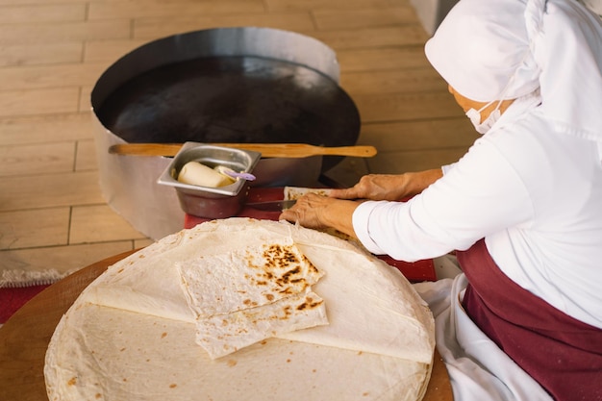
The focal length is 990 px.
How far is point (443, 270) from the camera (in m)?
2.053
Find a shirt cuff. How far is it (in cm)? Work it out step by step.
Position in the image: (365, 226)
Endpoints: (362, 203), (371, 252)
Span in pixels = sqrt((371 - 362)^2 + (252 - 203)^2) = 50 px
Actual span: about 9.0 cm
Distance = focal length * actual span / span in pixels = 990 * 9.0 / 50 = 178.2 cm
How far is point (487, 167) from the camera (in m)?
1.585
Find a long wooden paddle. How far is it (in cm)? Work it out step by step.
Position in the image: (253, 147)
Endpoints: (109, 147), (374, 151)
Span in pixels = sqrt((374 - 109)^2 + (151 - 147)^2) = 265 px
Actual span: about 59.6 cm
Distance = focal length * actual span / span in pixels = 990 * 59.6 / 265 = 222.7 cm
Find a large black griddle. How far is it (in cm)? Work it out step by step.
Position in the image: (233, 104)
Endpoints: (104, 102), (356, 108)
Span in pixels = sqrt((356 - 104)^2 + (108 - 102)^2) = 252 px
Actual span: about 67.2 cm
Distance = focal length * actual span / span in pixels = 990 * 67.2 / 252 = 264.0 cm
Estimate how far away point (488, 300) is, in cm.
173.6
